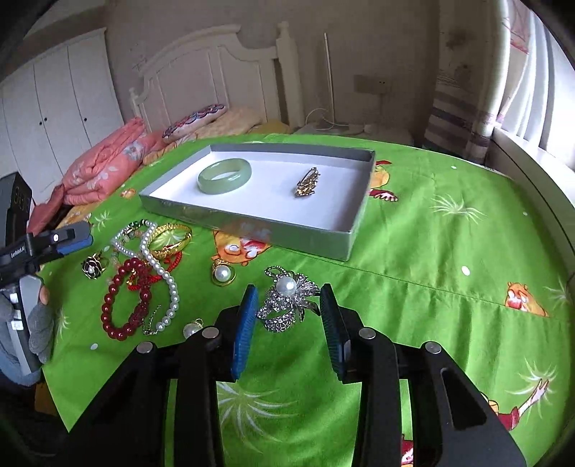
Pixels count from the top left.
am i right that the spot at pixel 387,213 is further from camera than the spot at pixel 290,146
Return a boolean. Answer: false
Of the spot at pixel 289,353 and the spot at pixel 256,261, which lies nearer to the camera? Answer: the spot at pixel 289,353
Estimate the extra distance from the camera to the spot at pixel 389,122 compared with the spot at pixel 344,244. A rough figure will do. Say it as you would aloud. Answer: twenty-eight inches
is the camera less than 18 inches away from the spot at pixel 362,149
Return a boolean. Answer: true
